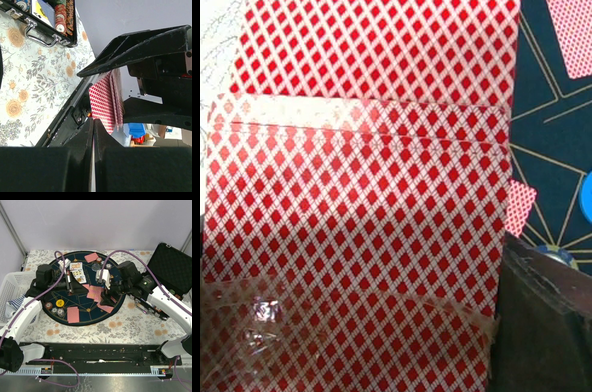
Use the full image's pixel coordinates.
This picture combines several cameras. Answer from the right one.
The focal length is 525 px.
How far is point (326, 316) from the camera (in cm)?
10.9
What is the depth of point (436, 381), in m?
0.108
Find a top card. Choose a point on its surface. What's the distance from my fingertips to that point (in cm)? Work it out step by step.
Where the fingertips would meet: pixel (342, 222), depth: about 14.9 cm
Top card: pixel (385, 30), depth: about 11.5 cm
Forward = object depth - fingertip depth = 11.5 - 14.9 = -3.4 cm
Right of the fingertips: about 1.0 cm
Down from the fingertips: about -4.6 cm
Total distance = sqrt(forward^2 + right^2 + down^2) = sqrt((-3.4)^2 + 1.0^2 + (-4.6)^2) = 5.8 cm
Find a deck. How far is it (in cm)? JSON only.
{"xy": [348, 261], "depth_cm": 10.8}
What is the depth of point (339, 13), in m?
0.117
